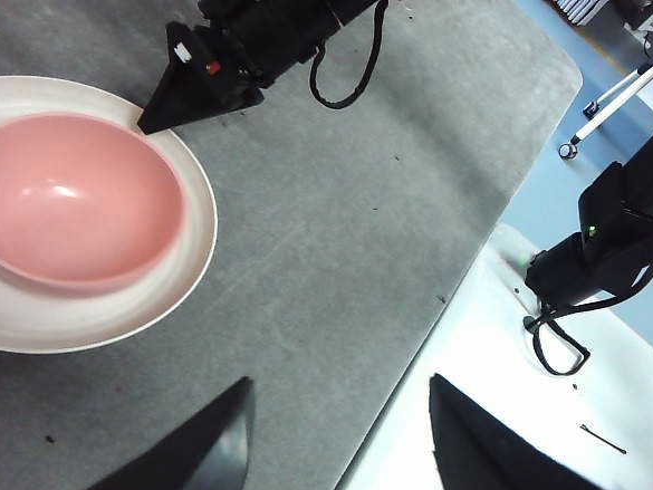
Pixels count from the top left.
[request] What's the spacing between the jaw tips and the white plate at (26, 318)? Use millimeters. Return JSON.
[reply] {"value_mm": 243}
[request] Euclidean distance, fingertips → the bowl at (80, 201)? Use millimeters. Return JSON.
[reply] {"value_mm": 289}
